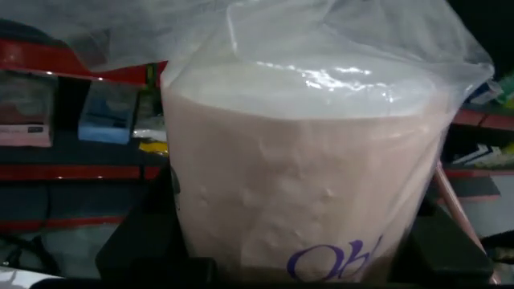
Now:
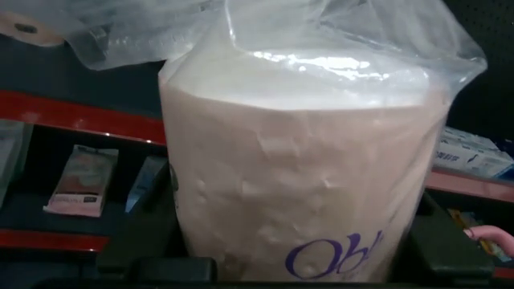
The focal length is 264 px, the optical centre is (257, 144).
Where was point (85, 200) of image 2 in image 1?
[29, 130]
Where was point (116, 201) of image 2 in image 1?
[66, 130]
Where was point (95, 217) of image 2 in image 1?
[46, 148]
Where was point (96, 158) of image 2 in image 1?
[32, 83]
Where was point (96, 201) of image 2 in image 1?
[43, 131]
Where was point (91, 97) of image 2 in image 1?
out of view
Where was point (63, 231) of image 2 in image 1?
[13, 162]
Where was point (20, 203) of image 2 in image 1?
out of view
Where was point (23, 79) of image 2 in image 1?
out of view
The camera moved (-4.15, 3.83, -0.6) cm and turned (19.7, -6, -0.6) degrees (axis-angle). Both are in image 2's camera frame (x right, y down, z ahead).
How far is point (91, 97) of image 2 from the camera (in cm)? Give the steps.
In image 1: out of view, so can't triangulate
Depth ~ 34.9 cm
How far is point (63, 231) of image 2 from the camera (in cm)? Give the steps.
In image 1: (13, 162)
Lens distortion: small
With the camera's turn undone = (13, 162) rotated by (-19.7, 6, 0.6) degrees = (42, 251)
Disparity in x = 42 - 63 = -21 px
Pixels from centre = 42 - 257 = -215 px
Depth = (focal length * move right - pixels from centre * move ahead) / disparity = (264 * (-4.15) - (-215) * (-0.6)) / (-21) = (-1095.6 - 129) / (-21) = -1224.6 / (-21) = 58.3 cm
